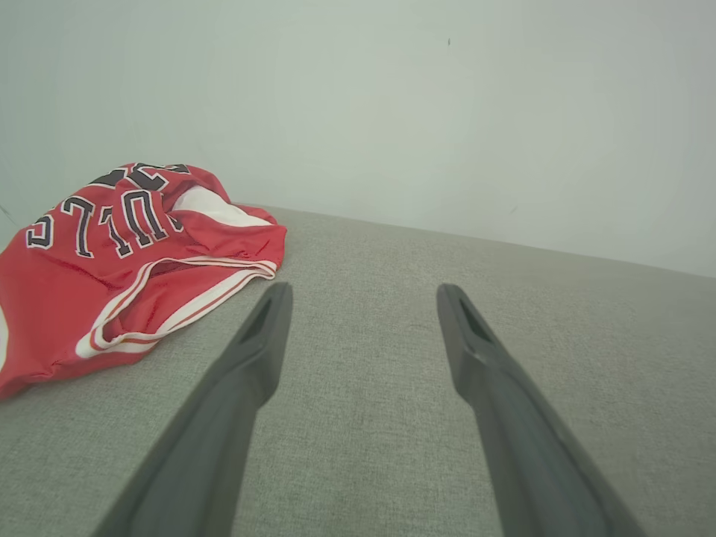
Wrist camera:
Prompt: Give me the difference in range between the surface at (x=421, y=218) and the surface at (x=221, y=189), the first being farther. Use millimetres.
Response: 274 mm.

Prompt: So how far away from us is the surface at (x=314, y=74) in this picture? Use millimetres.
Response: 588 mm.

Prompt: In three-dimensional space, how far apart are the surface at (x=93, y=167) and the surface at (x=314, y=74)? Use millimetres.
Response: 466 mm.

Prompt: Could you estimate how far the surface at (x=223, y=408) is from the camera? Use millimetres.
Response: 67 mm.

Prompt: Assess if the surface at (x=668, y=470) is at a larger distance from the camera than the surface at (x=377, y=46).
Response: No.

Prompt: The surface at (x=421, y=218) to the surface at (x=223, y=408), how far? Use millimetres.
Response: 646 mm.

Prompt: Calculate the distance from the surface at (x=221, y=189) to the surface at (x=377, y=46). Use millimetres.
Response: 353 mm.

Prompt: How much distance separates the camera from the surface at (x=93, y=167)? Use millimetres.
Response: 678 mm.

